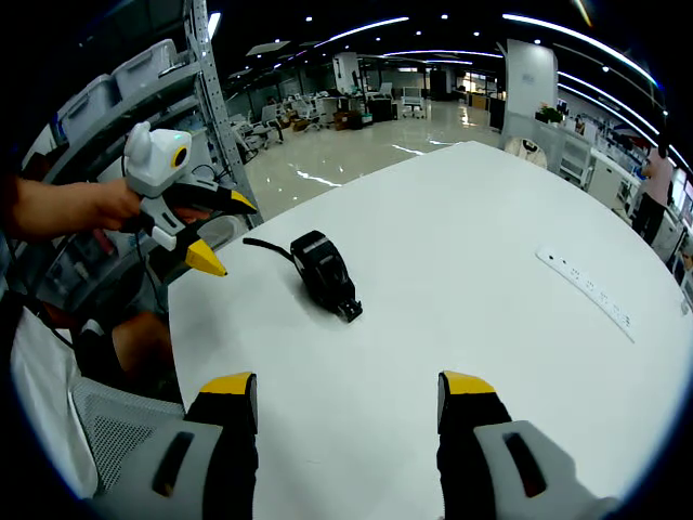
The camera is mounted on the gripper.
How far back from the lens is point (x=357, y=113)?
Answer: 378.0cm.
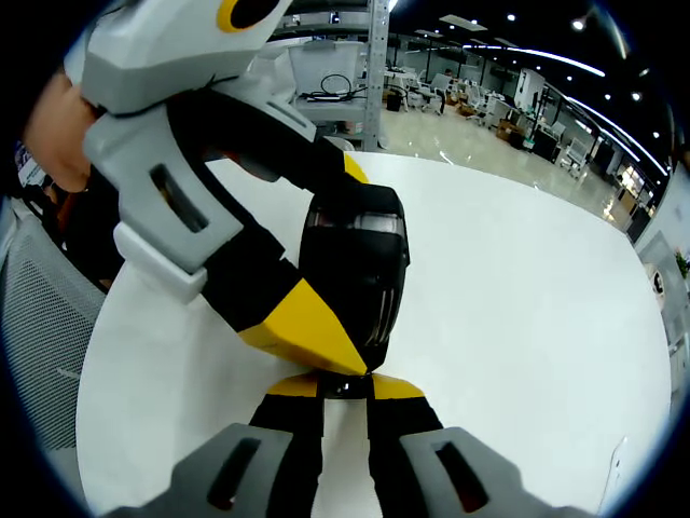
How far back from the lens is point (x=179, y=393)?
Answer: 10.6cm.
